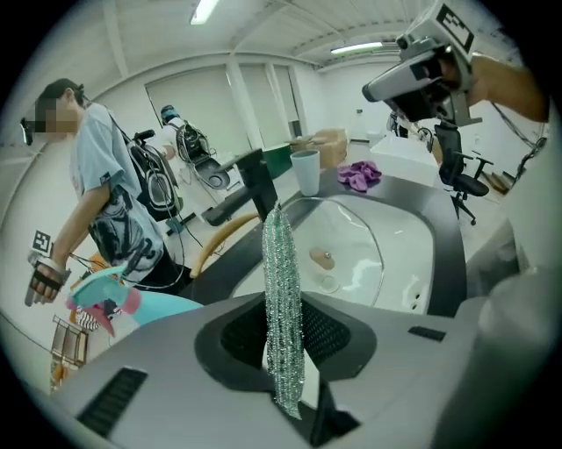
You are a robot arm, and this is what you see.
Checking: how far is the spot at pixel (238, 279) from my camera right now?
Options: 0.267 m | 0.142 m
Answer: 0.267 m
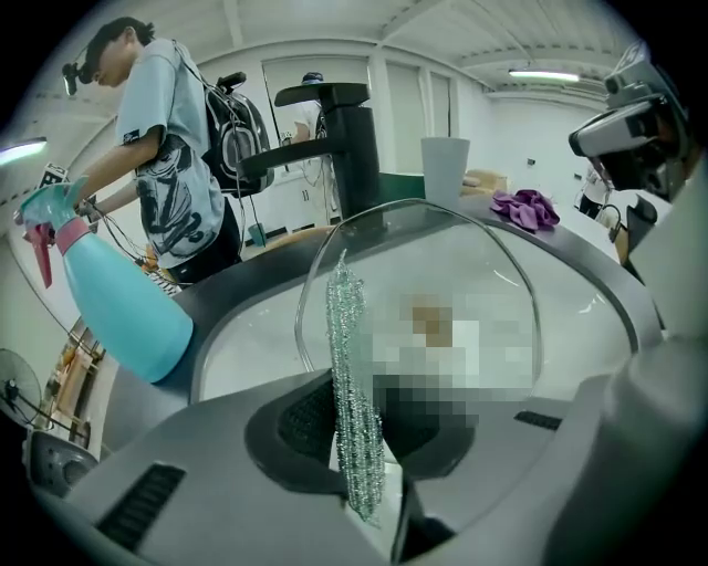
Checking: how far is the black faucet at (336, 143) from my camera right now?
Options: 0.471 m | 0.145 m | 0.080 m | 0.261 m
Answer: 0.145 m
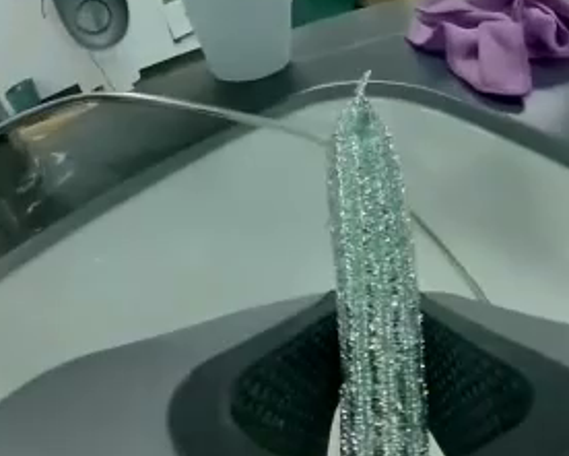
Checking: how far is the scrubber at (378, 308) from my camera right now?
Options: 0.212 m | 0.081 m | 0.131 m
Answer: 0.081 m
